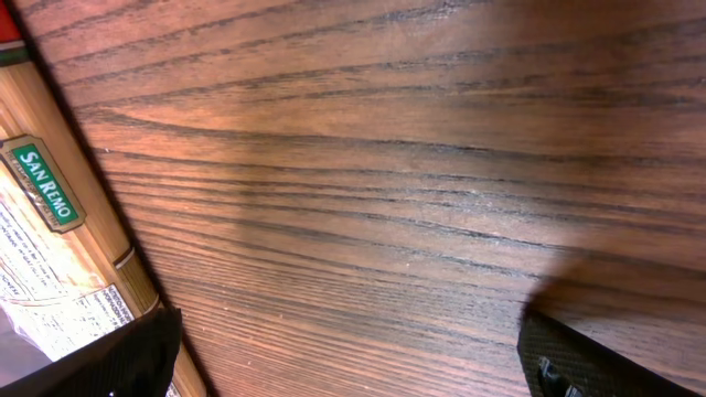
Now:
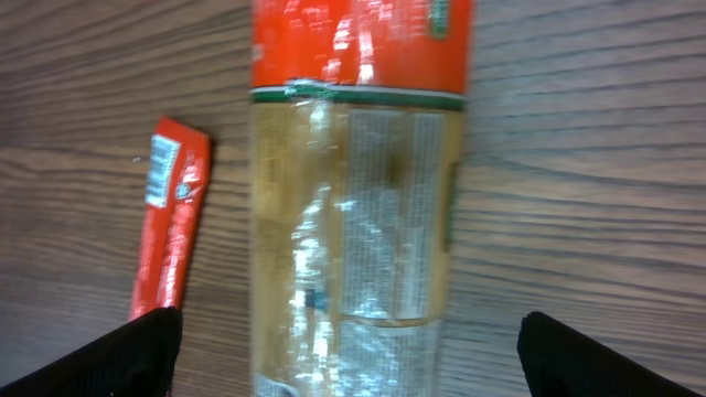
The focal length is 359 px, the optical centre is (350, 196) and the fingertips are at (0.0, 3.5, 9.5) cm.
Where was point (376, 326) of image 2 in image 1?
[25, 306]
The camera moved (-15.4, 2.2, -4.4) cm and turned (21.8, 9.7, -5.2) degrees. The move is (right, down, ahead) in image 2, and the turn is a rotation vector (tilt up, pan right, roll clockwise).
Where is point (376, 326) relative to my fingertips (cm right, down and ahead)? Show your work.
Same point in image 1: (25, 306)
Lens distortion: small
With the camera's turn undone = (25, 306) rotated by (-21.8, -9.7, 5.2) degrees = (-236, 485)
Shift in x = -236 - 376 = -612 px
Pixels from centre = -236 - 350 = -586 px
Depth = (focal length × move right - pixels from centre × move ahead) / shift = (359 × (-15.4) - (-586) × (-4.4)) / (-612) = (-5528.6 - 2578.4) / (-612) = -8107 / (-612) = 13.2 cm
Right of the camera = (x - centre x) × depth / focal length = (376 - 350) × 13.2 / 359 = 1.0 cm
Down from the camera = (y - centre y) × depth / focal length = (326 - 196) × 13.2 / 359 = 4.8 cm
Offset = (right, down, depth) - fingertips = (1.0, 4.8, 13.2) - (0.0, 3.5, 9.5) = (1.0, 1.3, 3.7) cm
Is that point where the fingertips would close? no
